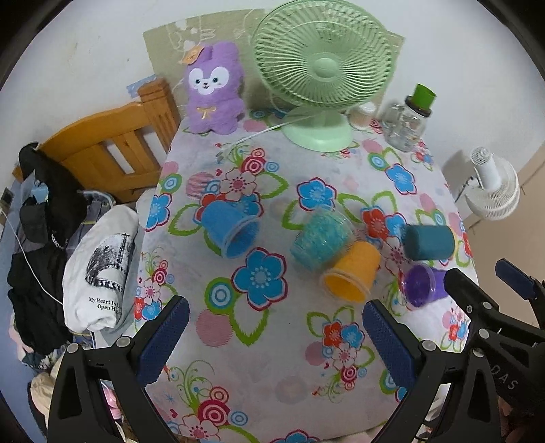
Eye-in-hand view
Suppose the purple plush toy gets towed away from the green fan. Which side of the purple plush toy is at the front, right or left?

Left.

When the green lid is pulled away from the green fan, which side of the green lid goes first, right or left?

Right.

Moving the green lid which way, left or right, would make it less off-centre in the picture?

Left.

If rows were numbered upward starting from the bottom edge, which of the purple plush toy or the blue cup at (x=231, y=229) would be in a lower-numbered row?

The blue cup.

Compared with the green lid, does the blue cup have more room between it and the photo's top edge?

Yes.

